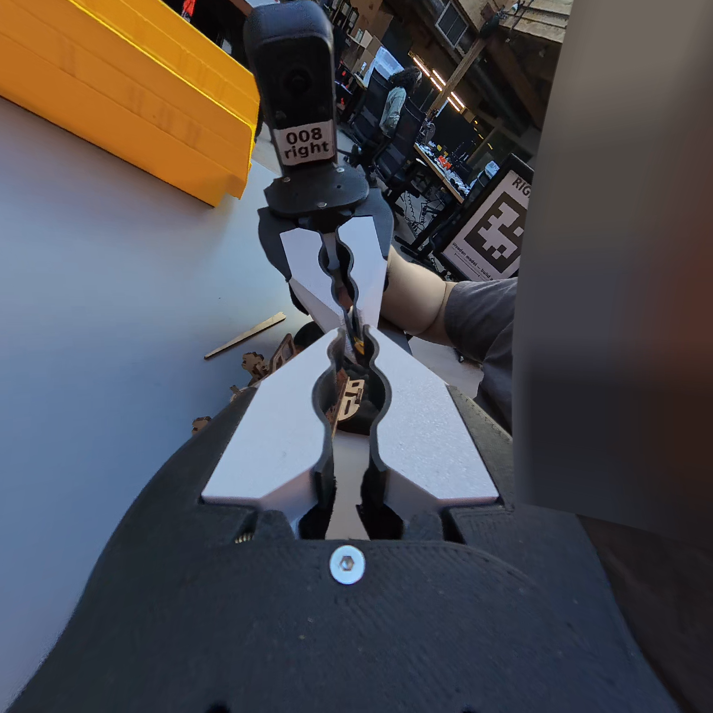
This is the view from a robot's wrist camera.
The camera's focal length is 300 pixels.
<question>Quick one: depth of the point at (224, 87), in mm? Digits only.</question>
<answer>414</answer>
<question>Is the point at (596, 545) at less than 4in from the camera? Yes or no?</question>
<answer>No</answer>
